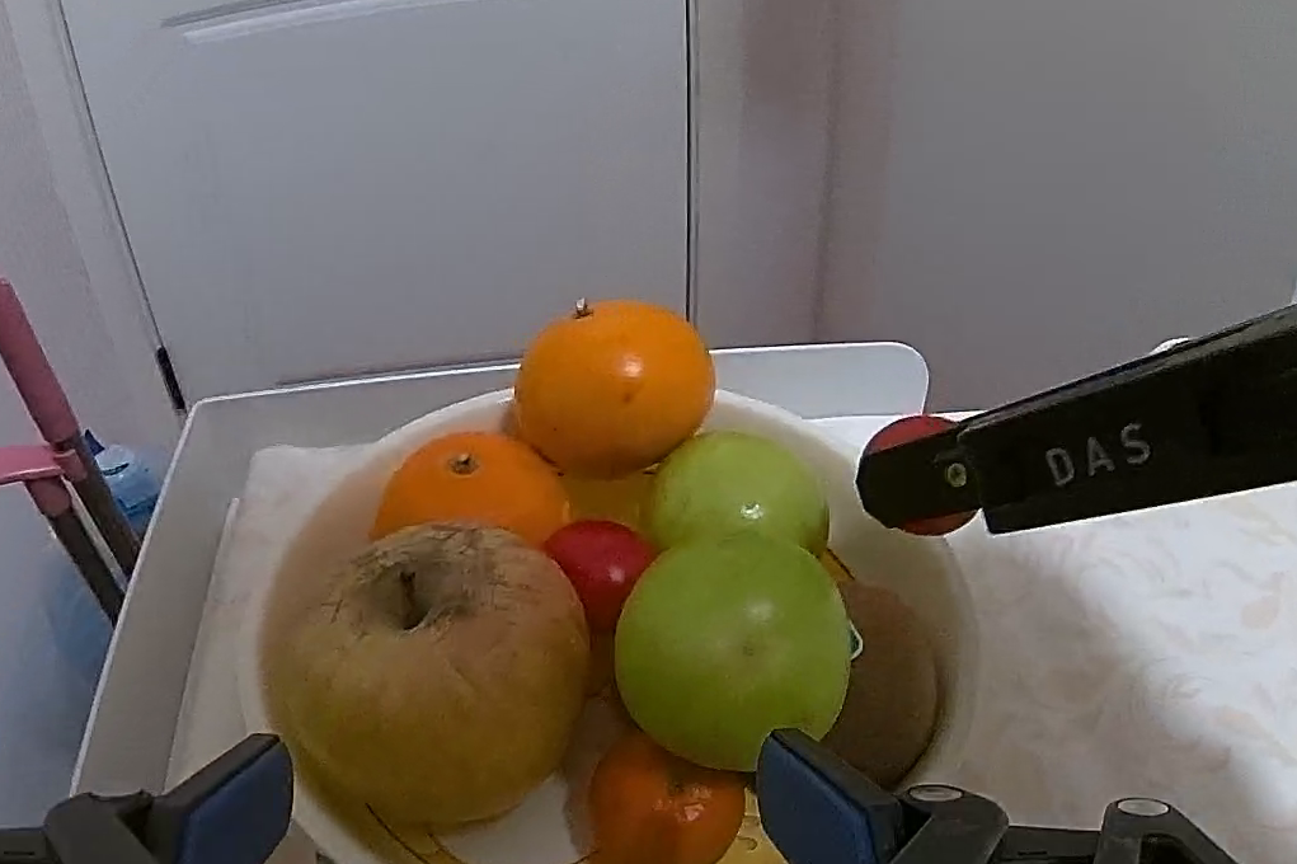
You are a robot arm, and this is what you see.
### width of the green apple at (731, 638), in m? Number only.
0.049

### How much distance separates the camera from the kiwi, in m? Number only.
0.209

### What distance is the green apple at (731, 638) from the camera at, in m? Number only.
0.181

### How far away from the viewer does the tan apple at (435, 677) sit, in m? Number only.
0.194

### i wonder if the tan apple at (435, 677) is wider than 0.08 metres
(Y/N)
N

